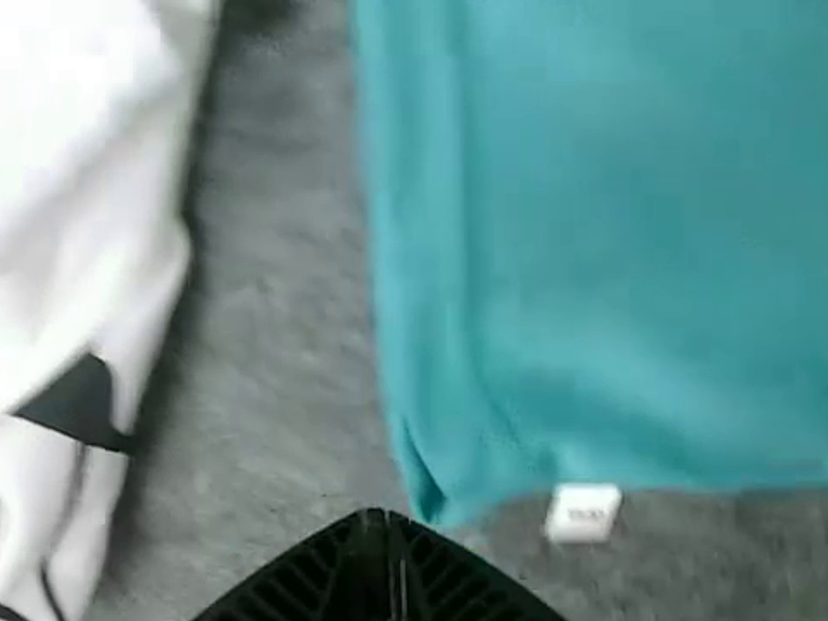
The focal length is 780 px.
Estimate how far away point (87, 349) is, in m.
0.160
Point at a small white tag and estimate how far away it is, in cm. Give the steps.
Location: (585, 514)
Edge pixels: (545, 514), (616, 514)
Span in the image = 616 - 545 = 71 px
Real span ≈ 1.7 cm
Distance from the camera = focal length * real span / span in the image = 780 * 1.7 / 71 = 18.7 cm
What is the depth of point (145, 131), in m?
0.143
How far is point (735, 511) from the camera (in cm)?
19.4
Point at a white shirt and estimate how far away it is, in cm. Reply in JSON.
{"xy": [7, 257], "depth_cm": 14.4}
